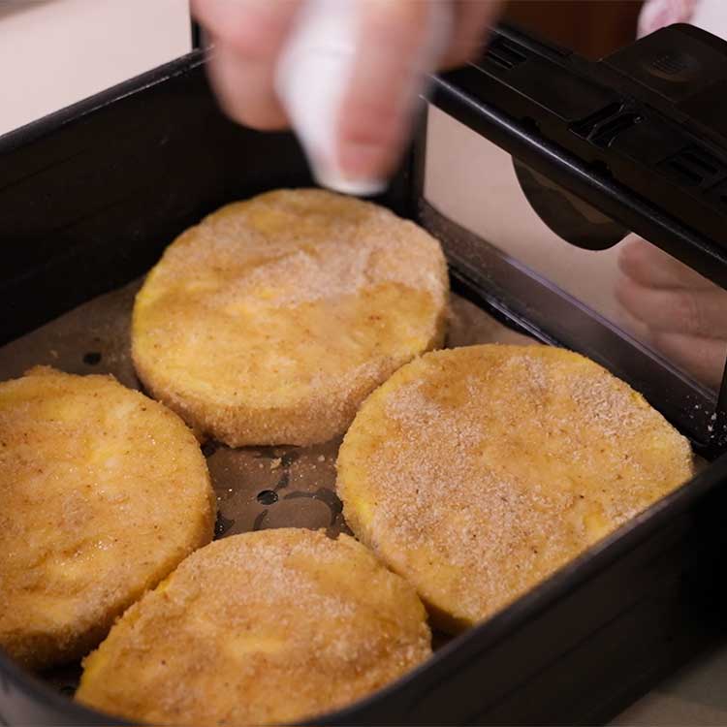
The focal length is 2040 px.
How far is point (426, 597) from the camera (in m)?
0.52
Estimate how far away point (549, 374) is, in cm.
58.1
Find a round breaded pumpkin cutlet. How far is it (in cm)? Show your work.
Pixel: (500, 470)
Endpoints: (343, 511), (672, 426)
Size in the image = sqrt((672 - 343)**2 + (511 - 426)**2) = 340 px
Physical size ~ 9.2 cm
Distance = focal length * physical size / size in the image = 2040 * 9.2 / 340 = 55.2 cm
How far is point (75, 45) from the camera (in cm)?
77.4
